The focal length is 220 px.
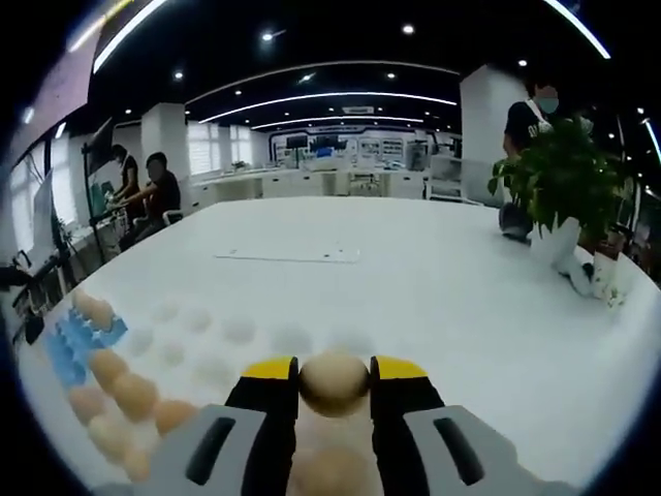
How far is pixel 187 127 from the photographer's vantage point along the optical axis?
152.71 inches

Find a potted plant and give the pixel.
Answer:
[563, 191]

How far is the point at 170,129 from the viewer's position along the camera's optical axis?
9.083ft

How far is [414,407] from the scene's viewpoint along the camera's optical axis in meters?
0.06

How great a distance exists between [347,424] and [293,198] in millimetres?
907

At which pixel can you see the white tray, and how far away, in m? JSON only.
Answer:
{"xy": [237, 336], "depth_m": 0.190}

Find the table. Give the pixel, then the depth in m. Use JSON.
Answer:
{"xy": [413, 269], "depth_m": 0.343}

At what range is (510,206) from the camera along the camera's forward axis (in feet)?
1.58

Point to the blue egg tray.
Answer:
(72, 341)

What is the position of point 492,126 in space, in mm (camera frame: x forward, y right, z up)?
(1973, 2133, 1750)

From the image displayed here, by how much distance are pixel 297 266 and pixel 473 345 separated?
287 millimetres

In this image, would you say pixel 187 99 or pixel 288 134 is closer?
pixel 187 99

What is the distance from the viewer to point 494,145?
6.755 ft

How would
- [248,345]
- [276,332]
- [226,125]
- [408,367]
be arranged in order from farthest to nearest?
[226,125] → [276,332] → [248,345] → [408,367]

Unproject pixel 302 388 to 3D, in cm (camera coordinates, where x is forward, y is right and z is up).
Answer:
(9.3, -1.6, -6.5)

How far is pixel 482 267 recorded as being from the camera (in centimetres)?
33.4

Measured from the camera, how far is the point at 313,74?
10.538 ft

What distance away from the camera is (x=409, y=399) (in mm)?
64

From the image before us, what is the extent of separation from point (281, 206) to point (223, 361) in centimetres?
71.1

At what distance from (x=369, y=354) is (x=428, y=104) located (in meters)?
6.48

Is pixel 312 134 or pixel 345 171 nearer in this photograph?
pixel 345 171
